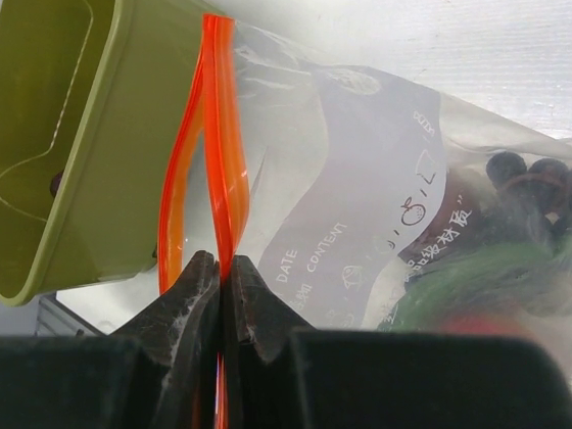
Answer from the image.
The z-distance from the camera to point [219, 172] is 13.4 cm.
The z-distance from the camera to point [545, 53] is 30.7 cm.
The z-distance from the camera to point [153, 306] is 9.4 cm.
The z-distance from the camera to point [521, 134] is 31.1 cm.
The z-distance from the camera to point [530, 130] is 30.9 cm.
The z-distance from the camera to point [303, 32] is 41.9 cm.
